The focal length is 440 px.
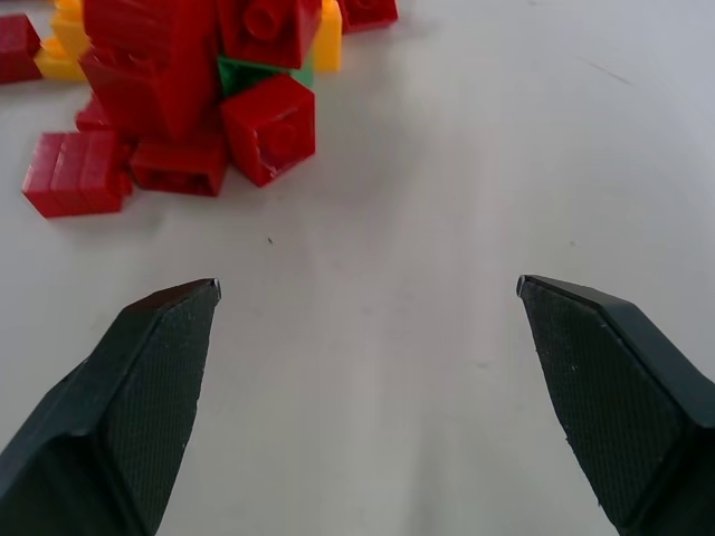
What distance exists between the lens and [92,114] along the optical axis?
0.18 meters

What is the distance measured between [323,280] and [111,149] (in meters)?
0.10

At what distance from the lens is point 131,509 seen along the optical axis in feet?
0.20

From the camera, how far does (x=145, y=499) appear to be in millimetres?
65

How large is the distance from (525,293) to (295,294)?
0.09 metres

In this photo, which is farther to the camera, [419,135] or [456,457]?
[419,135]

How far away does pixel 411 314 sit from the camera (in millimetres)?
166

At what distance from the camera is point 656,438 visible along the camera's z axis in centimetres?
6.1

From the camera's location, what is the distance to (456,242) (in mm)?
182

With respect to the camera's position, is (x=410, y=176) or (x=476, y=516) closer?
(x=476, y=516)

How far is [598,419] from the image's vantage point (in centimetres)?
7.3

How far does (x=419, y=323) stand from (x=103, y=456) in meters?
0.12

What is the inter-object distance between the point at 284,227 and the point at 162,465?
12.2 centimetres

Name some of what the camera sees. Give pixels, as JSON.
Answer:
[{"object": "green block", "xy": [248, 76]}]

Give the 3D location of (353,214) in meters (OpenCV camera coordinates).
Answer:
(0.001, -0.022, 0.188)

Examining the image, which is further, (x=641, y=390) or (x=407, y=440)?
(x=407, y=440)

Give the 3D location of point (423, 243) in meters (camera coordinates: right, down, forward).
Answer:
(0.030, -0.010, 0.182)

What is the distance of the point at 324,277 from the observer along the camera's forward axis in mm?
173
